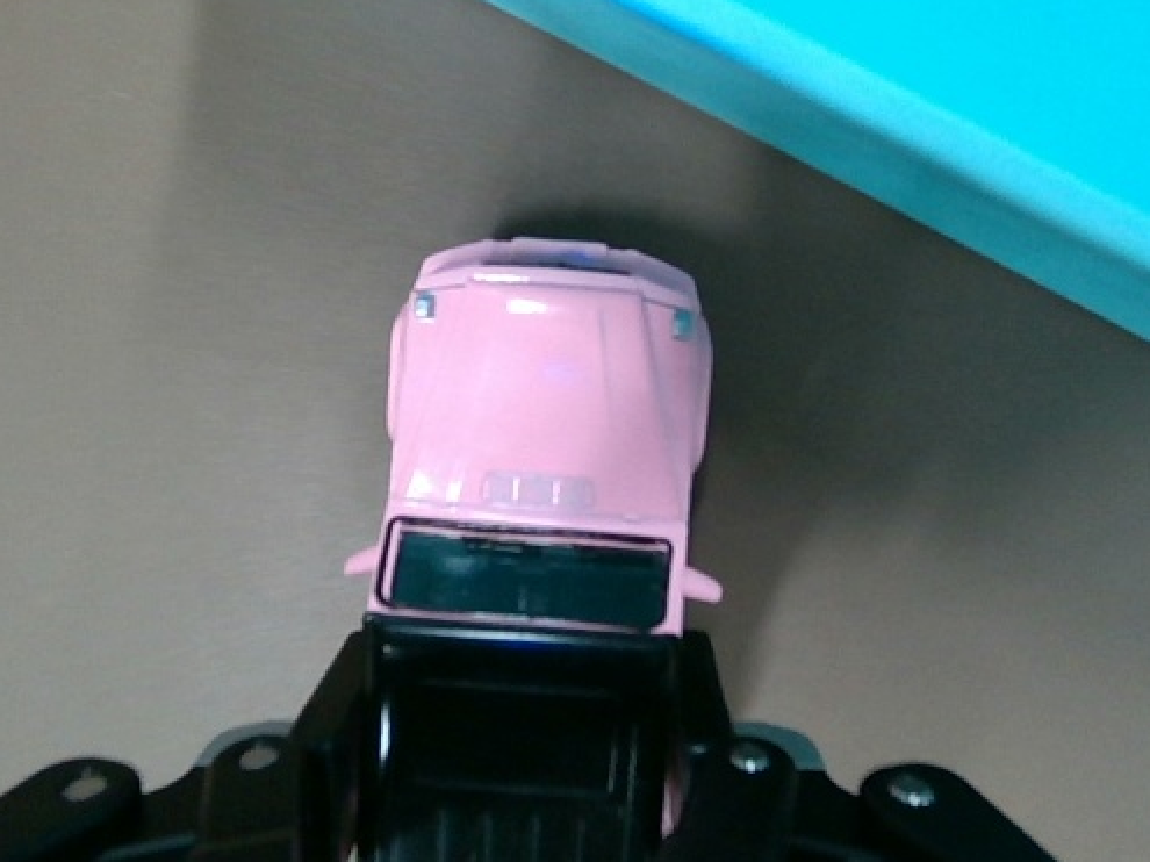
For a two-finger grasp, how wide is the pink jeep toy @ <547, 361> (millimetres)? 47 millimetres
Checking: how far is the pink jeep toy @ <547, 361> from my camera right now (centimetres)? 13.2 centimetres
